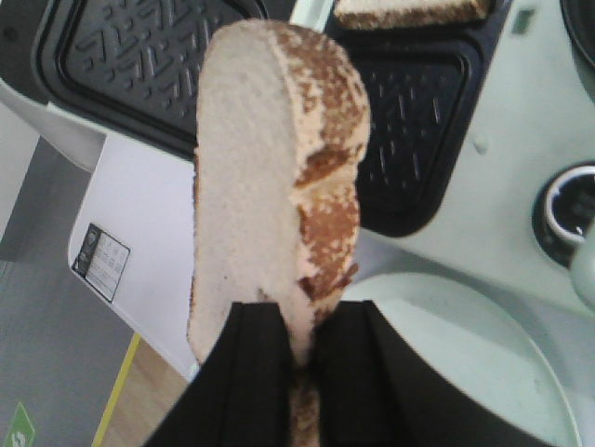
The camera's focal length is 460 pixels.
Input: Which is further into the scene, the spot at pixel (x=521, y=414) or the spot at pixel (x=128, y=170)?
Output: the spot at pixel (x=128, y=170)
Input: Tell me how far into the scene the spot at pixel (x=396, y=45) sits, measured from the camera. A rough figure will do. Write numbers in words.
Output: thirty-one centimetres
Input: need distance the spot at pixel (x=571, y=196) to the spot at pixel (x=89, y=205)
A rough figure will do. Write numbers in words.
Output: sixty-two centimetres
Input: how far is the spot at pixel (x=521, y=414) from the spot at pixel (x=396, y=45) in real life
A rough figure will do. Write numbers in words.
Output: twenty-three centimetres
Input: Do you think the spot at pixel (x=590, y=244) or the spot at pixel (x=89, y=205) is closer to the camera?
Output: the spot at pixel (x=590, y=244)
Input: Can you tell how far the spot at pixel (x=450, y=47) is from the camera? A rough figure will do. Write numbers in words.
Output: twenty-eight centimetres
